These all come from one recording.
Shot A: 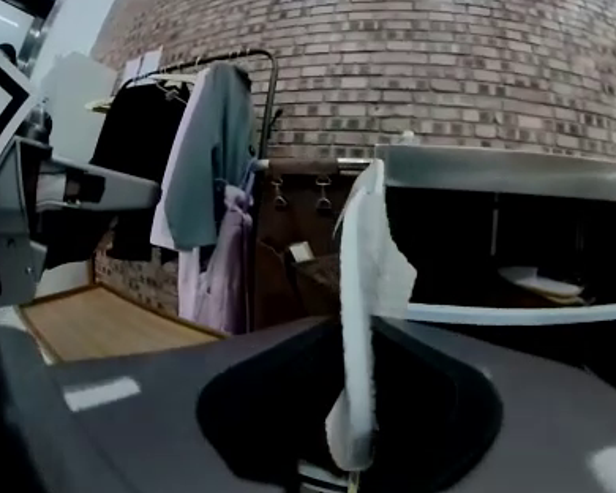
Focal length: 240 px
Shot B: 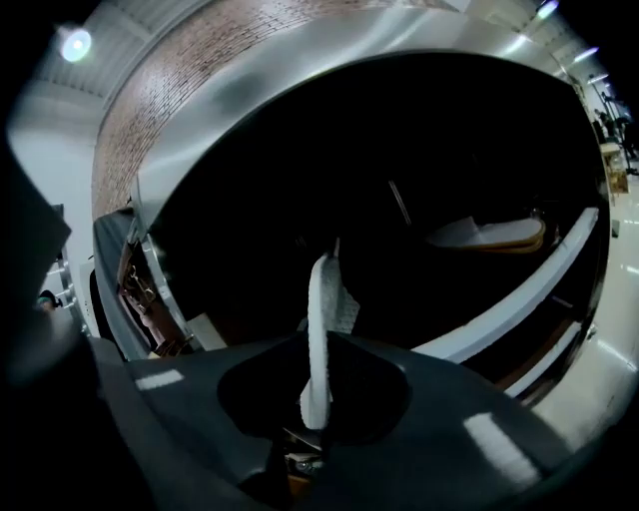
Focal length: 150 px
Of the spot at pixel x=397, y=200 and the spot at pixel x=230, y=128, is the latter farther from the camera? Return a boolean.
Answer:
False
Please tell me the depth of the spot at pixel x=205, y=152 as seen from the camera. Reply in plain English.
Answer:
It's 2.6 in away.
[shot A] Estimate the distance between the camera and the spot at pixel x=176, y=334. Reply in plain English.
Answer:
Somewhere near 20.9 in.
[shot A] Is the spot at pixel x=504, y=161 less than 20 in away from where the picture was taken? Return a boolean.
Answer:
True
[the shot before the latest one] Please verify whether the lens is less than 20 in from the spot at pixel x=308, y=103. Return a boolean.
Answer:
False
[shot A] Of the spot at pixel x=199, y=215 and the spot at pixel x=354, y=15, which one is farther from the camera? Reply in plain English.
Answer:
I'd go with the spot at pixel x=354, y=15.
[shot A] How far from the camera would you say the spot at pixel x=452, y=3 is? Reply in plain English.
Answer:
The spot at pixel x=452, y=3 sits about 22.7 in away.
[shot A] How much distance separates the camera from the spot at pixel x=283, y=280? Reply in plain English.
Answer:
19.6 in.
